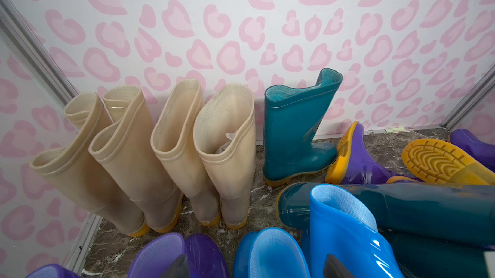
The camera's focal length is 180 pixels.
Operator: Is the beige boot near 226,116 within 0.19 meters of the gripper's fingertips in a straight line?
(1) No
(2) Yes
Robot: 1
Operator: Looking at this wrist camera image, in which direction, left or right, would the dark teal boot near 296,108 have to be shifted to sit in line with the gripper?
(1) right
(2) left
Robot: 2
